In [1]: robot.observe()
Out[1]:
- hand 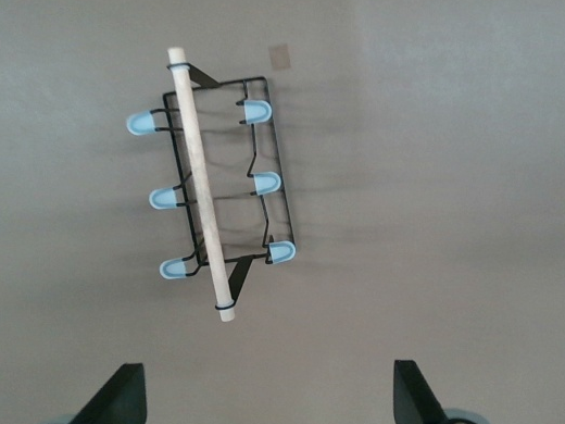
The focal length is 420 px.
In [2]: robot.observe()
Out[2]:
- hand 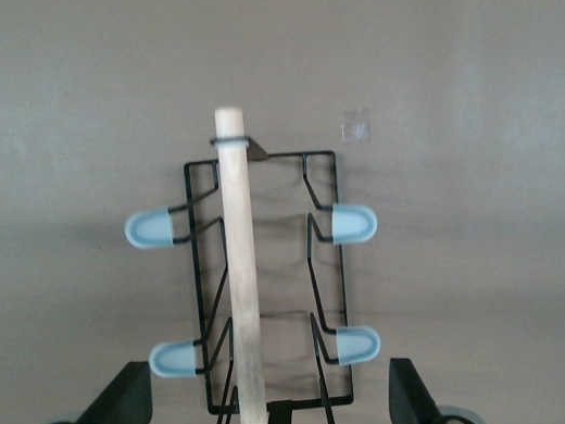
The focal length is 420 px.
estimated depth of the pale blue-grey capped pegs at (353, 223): 0.23 m
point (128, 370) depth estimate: 0.14 m
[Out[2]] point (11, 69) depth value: 0.37 m
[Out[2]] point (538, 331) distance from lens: 0.37 m
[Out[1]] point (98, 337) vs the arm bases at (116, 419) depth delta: 0.47 m
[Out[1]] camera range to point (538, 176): 0.54 m
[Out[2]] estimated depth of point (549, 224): 0.37 m
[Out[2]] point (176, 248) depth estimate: 0.38 m
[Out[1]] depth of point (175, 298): 0.58 m
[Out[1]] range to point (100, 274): 0.58 m
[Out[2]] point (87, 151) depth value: 0.37 m
